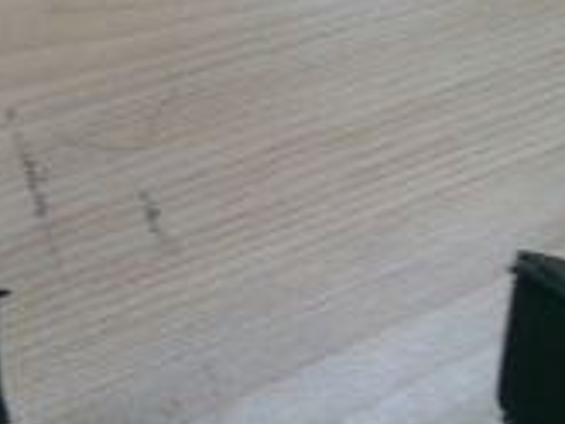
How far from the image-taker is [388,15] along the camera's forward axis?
0.178 m

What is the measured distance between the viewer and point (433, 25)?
177mm

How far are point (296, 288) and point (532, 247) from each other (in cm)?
4.6

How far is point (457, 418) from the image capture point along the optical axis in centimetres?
13.2

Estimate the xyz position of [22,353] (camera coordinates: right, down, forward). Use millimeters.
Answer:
(-49, 27, 132)

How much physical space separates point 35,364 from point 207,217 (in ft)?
0.145

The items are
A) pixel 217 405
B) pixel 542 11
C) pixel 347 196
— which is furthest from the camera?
pixel 542 11

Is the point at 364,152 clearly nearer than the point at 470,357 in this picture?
No

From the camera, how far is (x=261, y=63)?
0.557 feet

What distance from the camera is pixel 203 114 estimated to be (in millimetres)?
162

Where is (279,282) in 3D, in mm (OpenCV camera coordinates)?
(-1, 14, 143)

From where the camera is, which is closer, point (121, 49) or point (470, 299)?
point (470, 299)

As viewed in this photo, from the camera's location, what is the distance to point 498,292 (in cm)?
14.5

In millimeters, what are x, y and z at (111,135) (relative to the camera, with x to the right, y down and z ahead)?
(-37, -17, 158)

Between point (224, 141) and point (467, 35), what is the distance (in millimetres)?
61

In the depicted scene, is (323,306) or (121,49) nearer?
(323,306)

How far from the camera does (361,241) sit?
149 millimetres

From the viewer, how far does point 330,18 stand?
0.177 meters

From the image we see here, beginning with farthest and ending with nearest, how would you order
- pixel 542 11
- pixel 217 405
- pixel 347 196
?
1. pixel 542 11
2. pixel 347 196
3. pixel 217 405

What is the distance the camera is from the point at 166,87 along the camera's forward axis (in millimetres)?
165

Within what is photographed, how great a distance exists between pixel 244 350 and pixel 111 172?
48 mm

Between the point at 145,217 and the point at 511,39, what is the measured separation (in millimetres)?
91

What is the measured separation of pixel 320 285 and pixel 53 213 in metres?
0.056
